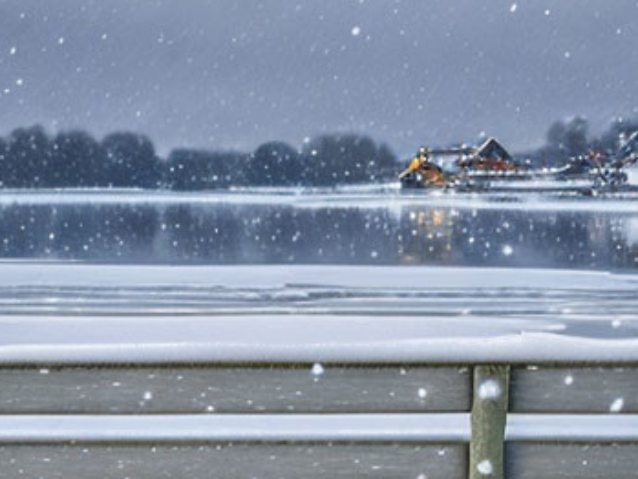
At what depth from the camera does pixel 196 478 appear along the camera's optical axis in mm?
4313

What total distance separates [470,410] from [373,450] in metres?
0.31

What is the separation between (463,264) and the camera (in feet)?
113

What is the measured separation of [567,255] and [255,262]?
349 inches

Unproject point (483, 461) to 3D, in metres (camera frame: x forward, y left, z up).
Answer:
(4.34, -0.48, -0.65)

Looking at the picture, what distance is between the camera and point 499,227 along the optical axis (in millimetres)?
60994

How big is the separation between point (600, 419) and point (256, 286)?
1498cm

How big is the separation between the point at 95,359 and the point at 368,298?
1917 cm

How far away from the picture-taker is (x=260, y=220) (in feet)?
241

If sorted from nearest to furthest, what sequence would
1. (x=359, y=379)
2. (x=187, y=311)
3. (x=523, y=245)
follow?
(x=359, y=379) → (x=187, y=311) → (x=523, y=245)

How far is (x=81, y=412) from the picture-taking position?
13.9ft

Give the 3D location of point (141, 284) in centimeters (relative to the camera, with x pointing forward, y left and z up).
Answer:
(2645, 316, -80)

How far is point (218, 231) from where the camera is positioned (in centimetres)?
5734

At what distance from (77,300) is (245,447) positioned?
18435mm

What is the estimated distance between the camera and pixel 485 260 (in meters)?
36.2

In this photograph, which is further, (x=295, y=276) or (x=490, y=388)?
(x=295, y=276)

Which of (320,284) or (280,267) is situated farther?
(280,267)

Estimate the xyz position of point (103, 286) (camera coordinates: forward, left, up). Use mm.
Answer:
(25821, 3754, -814)

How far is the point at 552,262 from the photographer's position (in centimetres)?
3530

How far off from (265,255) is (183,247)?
197 inches

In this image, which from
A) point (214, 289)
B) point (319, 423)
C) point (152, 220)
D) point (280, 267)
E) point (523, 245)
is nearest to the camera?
point (319, 423)

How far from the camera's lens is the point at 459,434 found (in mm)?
4447

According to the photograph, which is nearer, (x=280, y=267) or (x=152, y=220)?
(x=280, y=267)
